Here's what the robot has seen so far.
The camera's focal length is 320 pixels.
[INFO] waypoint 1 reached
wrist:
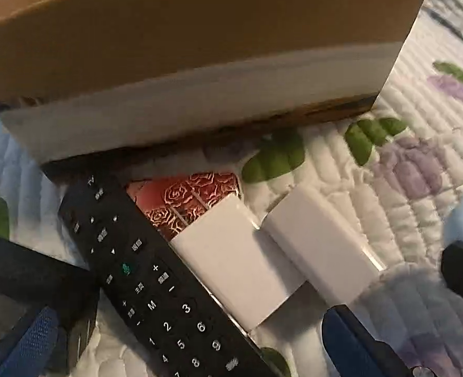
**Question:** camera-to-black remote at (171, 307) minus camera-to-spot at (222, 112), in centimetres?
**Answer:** approximately -3.6 centimeters

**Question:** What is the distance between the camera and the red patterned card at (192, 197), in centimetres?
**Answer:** approximately 16.3 centimeters

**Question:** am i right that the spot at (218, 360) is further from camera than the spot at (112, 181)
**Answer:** no

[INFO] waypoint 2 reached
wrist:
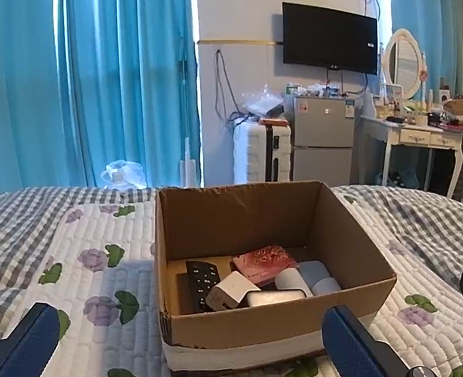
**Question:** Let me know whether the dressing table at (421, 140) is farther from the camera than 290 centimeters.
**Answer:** no

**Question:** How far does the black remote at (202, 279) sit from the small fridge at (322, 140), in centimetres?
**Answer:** approximately 163.0 centimeters

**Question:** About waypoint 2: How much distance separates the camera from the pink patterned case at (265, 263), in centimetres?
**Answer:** approximately 39.1 centimeters

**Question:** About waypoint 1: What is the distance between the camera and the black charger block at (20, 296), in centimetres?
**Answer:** approximately 9.8 centimeters

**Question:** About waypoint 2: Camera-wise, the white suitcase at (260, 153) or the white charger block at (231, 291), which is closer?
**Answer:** the white charger block

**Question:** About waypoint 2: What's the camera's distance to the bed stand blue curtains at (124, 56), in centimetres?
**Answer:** approximately 196.0 centimeters

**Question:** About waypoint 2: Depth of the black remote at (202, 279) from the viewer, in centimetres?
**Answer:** approximately 36.3 centimeters

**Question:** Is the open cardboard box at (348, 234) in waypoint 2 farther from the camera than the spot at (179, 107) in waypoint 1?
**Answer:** yes

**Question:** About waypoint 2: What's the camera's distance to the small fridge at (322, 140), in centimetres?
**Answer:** approximately 183.7 centimeters

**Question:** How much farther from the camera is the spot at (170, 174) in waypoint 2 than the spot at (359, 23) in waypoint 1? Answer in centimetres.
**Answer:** 214.0 centimeters

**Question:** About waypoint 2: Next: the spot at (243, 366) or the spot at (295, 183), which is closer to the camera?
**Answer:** the spot at (243, 366)

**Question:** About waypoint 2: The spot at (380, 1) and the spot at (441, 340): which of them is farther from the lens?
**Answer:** the spot at (380, 1)

